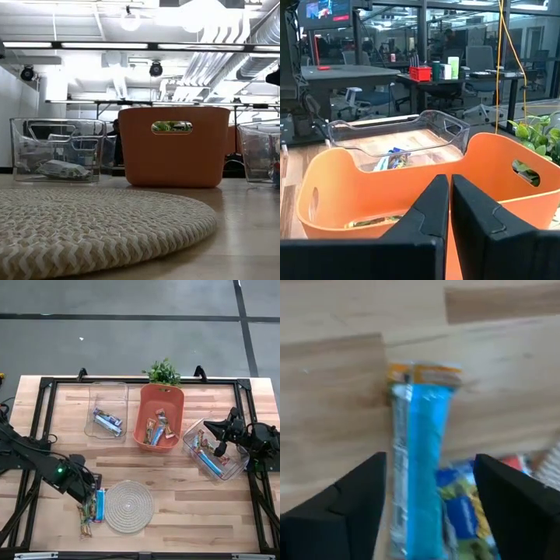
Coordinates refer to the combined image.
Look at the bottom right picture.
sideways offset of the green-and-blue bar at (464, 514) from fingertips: 2.2 cm to the right
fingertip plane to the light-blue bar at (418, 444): 3.5 cm
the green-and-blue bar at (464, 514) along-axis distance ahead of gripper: 2.9 cm
